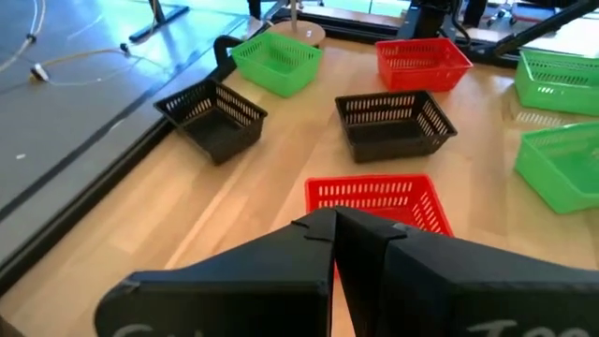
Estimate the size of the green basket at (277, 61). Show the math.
Physical size ≈ 16.9 cm
Edge pixels: (235, 47), (314, 78)
Apparent size = √((314 - 235)² + (78 - 47)²) = 85 px
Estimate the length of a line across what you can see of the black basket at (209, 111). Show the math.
Physical size ≈ 10.4 cm
Edge pixels: (191, 138), (234, 92)
Apparent size = √((234 - 191)² + (138 - 92)²) = 63 px
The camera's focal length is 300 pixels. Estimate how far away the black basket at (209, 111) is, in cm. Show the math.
Distance from the camera = focal length · physical size / apparent size = 300 · 10.4 / 63 = 49.5 cm
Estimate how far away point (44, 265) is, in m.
0.357
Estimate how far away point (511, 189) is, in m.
0.436
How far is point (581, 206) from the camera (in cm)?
39.5
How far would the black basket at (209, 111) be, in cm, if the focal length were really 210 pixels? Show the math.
Distance from the camera = focal length · physical size / apparent size = 210 · 10.4 / 63 = 34.7 cm
